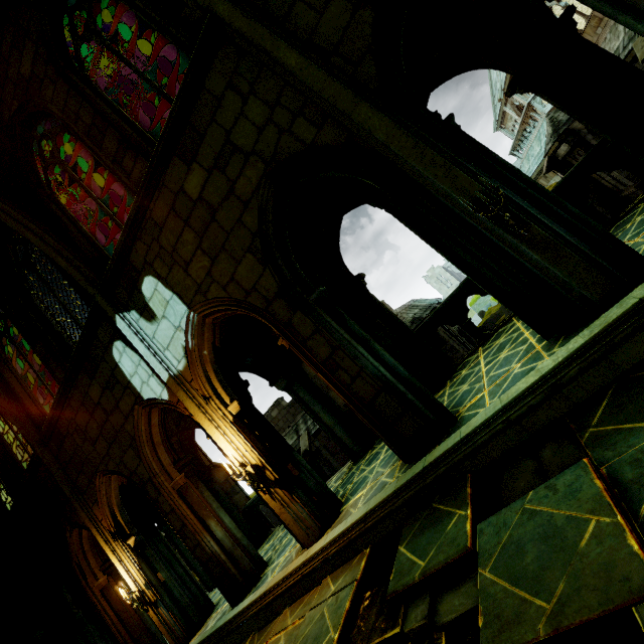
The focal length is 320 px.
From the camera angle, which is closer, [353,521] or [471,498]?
[471,498]

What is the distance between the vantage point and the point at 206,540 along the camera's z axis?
7.41 m

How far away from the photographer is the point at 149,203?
633 cm

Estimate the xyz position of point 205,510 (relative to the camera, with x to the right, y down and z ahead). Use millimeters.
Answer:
(-2758, 4477, 7641)

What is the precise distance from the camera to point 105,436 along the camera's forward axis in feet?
27.2

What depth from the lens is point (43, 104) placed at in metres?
7.24

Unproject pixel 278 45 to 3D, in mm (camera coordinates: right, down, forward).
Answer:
(-632, -3987, 4648)

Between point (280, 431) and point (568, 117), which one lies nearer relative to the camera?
point (568, 117)

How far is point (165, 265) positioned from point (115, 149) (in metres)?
2.55

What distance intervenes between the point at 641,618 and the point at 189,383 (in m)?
6.71

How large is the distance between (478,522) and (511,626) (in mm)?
1251

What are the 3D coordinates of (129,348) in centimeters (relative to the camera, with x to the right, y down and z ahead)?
(-439, 61, 734)

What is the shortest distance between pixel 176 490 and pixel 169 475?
40 cm

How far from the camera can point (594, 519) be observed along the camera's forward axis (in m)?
2.03

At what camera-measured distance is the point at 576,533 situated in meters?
2.05

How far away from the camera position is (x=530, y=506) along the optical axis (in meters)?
2.56

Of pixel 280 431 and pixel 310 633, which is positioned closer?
pixel 310 633

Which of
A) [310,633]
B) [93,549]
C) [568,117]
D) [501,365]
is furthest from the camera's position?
[568,117]

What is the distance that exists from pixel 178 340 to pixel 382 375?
4.25m

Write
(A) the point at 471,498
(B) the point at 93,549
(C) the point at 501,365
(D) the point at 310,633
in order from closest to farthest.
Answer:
(A) the point at 471,498
(D) the point at 310,633
(C) the point at 501,365
(B) the point at 93,549

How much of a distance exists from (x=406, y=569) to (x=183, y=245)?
606cm

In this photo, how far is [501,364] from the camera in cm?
523

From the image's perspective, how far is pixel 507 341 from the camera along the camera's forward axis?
236 inches
